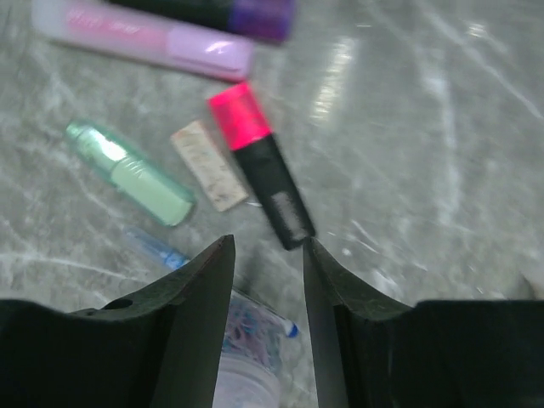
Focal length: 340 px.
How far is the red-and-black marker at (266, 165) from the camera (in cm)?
20.7
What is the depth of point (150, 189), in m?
0.21
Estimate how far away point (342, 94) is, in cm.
20.5
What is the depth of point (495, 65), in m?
0.20
